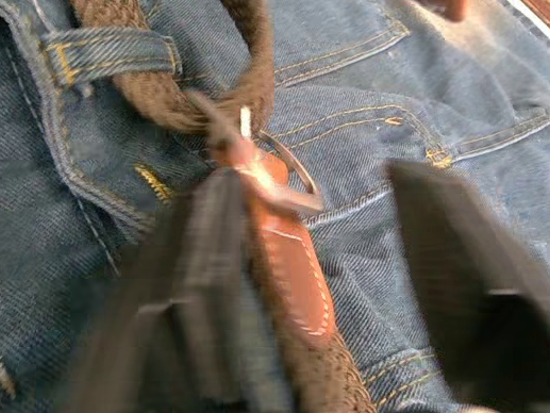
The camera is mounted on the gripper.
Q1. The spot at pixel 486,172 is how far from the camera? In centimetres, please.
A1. It's roughly 22.5 centimetres from the lens.

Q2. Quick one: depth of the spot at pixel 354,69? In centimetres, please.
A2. 22.2 centimetres from the camera.

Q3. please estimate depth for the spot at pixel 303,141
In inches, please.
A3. That's 6.5 inches.

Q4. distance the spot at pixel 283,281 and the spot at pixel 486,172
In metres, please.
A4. The distance is about 0.179 metres.

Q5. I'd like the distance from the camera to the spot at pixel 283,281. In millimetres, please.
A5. 91 millimetres or so.

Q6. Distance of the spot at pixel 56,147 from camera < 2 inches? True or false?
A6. False

